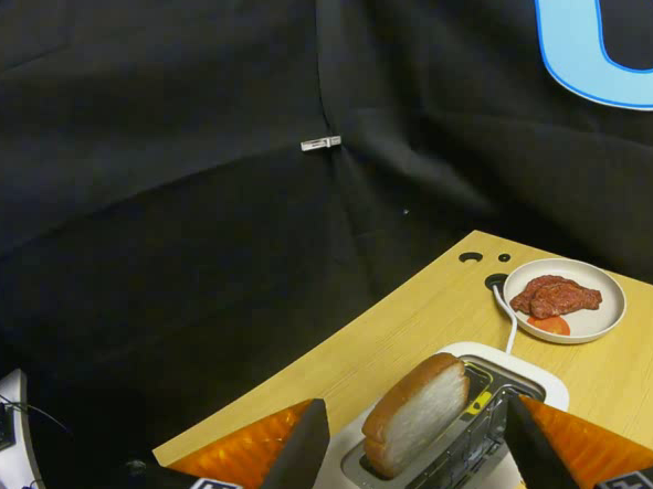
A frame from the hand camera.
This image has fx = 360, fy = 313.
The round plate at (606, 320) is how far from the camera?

about 40.9 cm

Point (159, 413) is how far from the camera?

about 73.8 cm

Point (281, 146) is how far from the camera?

about 79.5 cm

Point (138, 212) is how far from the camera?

about 65.0 cm

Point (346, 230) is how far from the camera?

about 95.4 cm

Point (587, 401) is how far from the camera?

about 30.8 cm

